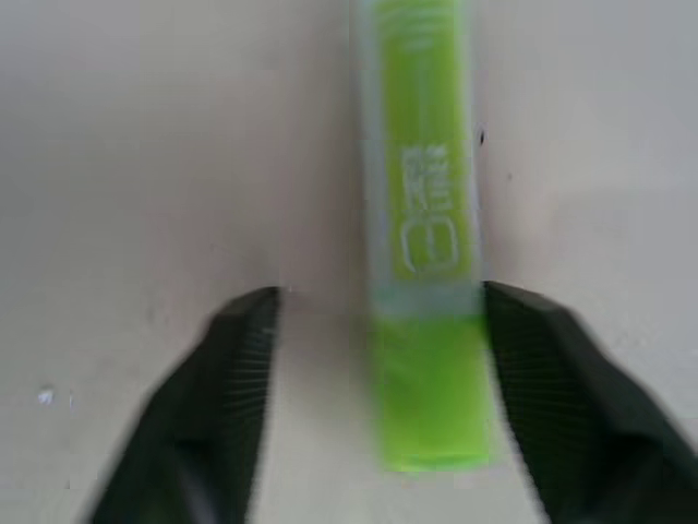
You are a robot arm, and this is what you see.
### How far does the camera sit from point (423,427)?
Roughly 9.0 cm

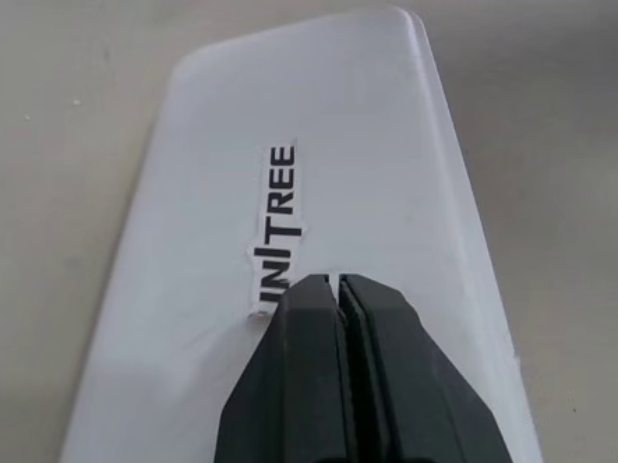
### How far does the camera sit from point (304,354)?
Roughly 6.9 cm

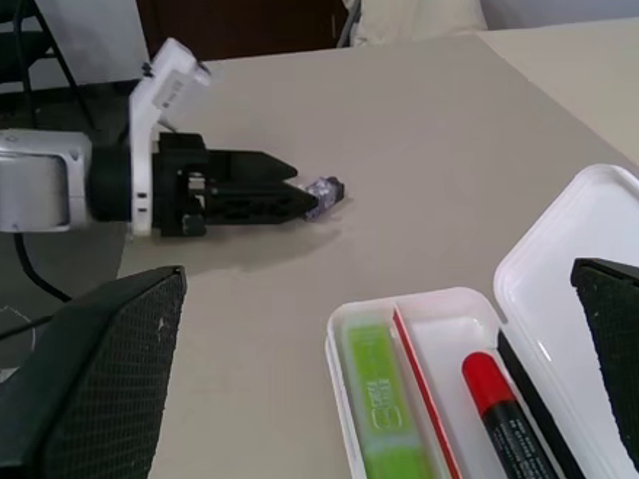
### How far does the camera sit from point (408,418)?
Roughly 25.6 cm

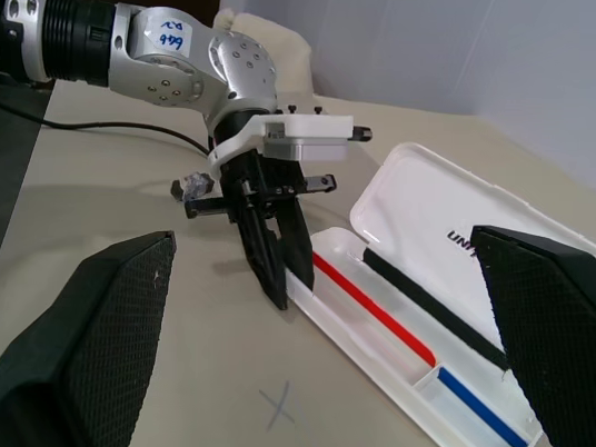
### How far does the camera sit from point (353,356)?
Roughly 27.3 cm

